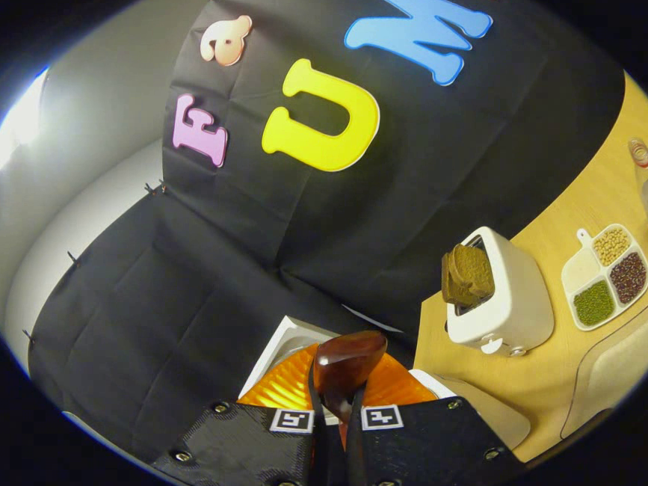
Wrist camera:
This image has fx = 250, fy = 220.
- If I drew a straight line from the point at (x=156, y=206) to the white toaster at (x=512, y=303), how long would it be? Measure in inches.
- 57.2in
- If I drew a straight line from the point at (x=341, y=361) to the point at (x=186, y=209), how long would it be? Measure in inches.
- 45.0in
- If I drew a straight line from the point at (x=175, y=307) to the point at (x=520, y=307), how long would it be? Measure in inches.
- 45.7in
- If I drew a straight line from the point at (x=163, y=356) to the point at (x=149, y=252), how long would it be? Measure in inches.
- 22.2in
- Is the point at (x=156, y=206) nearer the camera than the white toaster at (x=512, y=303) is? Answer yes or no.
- no
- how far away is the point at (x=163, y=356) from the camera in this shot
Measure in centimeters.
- 75.8cm
